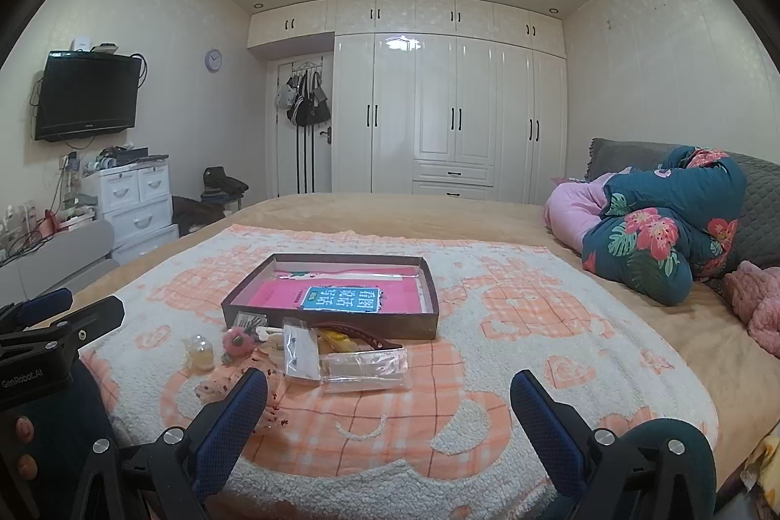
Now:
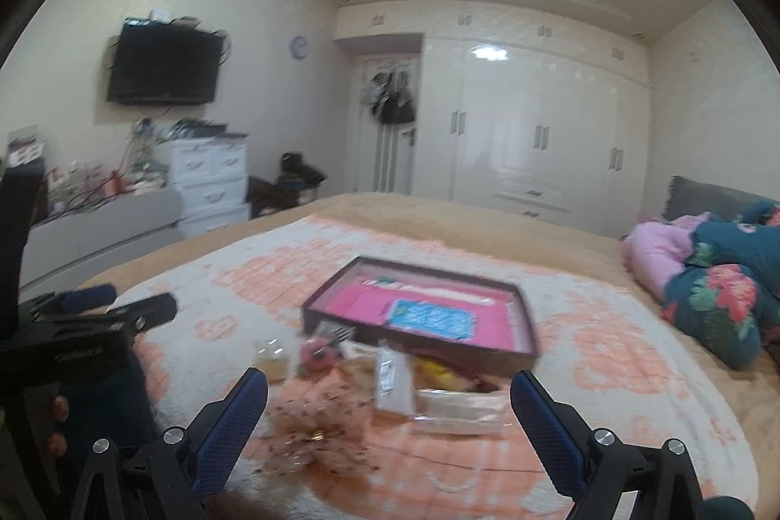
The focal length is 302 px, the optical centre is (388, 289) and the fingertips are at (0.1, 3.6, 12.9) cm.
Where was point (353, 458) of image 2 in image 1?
[268, 420]
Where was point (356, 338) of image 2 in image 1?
[270, 323]
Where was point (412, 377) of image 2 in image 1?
[317, 347]
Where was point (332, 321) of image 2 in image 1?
[248, 312]
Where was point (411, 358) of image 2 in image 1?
[314, 331]
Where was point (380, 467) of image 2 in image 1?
[295, 426]
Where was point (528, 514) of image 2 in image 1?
[438, 454]
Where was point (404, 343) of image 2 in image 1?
[308, 320]
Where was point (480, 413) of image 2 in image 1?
[379, 368]
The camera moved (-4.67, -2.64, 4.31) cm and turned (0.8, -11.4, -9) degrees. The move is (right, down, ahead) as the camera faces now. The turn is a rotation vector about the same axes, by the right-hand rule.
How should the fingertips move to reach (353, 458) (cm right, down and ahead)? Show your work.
In image 1: (268, 420)
Lens distortion: too large to triangulate
Depth ≈ 19.8 cm
Right of the camera ≈ -2.7 cm
Down from the camera ≈ 12.6 cm
From the fingertips = (right, down, depth) − fingertips = (-2.7, 12.6, 19.8) − (0.1, 3.6, 12.9) = (-2.8, 9.0, 6.9) cm
If I closed now, would that point be between the fingertips? no
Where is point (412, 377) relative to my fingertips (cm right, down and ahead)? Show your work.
In image 1: (317, 347)
Lens distortion: too large to triangulate
Depth ≈ 28.8 cm
Right of the camera ≈ 2.4 cm
Down from the camera ≈ 8.7 cm
From the fingertips = (right, down, depth) − fingertips = (2.4, 8.7, 28.8) − (0.1, 3.6, 12.9) = (2.3, 5.1, 15.9) cm
If I closed now, would that point be between the fingertips? no
